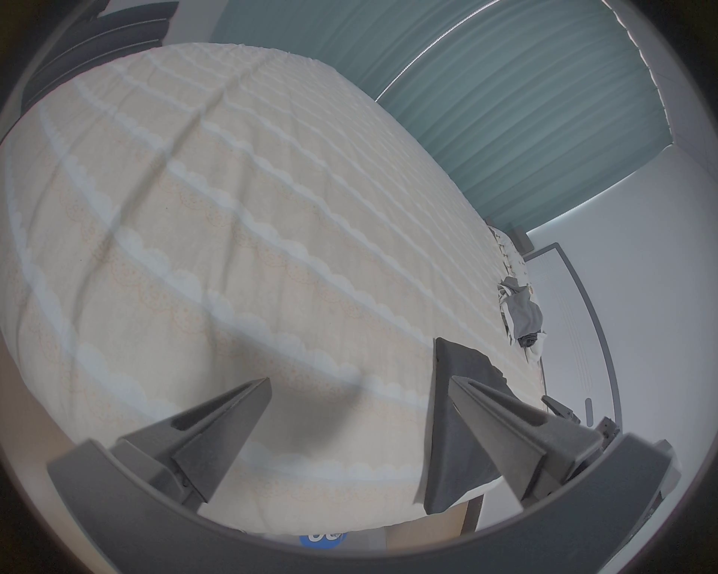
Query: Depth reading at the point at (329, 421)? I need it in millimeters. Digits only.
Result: 126
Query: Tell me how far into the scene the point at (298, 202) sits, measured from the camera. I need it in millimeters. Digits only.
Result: 192
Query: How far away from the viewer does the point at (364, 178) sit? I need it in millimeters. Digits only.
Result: 303
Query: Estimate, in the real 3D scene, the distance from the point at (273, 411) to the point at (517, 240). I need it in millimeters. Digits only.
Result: 2052
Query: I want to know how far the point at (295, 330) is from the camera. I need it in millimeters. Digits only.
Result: 141
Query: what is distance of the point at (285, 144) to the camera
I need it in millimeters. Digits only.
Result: 212
